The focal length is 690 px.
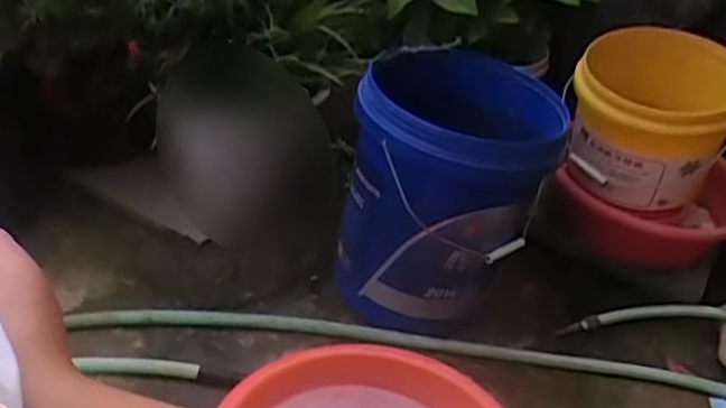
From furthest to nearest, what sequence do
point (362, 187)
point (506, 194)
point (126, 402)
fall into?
point (362, 187), point (506, 194), point (126, 402)

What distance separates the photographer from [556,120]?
3.828 ft

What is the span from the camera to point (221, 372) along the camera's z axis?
1.00 m

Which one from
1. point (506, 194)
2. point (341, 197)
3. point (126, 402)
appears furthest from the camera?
point (341, 197)

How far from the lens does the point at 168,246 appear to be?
1173 mm

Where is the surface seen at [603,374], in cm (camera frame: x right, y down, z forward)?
(36.5, 25.9, 104.8)

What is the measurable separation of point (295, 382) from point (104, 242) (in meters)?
0.53

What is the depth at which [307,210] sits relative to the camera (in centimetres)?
119.9

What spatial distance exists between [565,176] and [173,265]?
0.68 meters

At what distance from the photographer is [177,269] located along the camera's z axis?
114.1 cm

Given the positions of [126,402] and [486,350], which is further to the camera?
[486,350]

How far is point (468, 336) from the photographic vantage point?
1087 millimetres

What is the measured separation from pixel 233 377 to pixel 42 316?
74.8 cm

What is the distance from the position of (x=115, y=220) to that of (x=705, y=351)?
1003 millimetres

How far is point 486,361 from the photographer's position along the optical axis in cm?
104.0

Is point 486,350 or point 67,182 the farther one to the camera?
point 67,182

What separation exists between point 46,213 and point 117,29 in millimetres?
357

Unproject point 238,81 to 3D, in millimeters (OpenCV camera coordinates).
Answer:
(-202, -199, 1117)

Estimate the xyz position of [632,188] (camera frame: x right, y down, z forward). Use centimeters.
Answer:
(43.0, -2.4, 110.2)

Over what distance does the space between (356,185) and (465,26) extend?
0.44m

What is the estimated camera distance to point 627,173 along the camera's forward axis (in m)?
1.08

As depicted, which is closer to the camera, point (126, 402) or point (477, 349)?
point (126, 402)

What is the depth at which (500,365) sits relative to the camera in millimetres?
1034
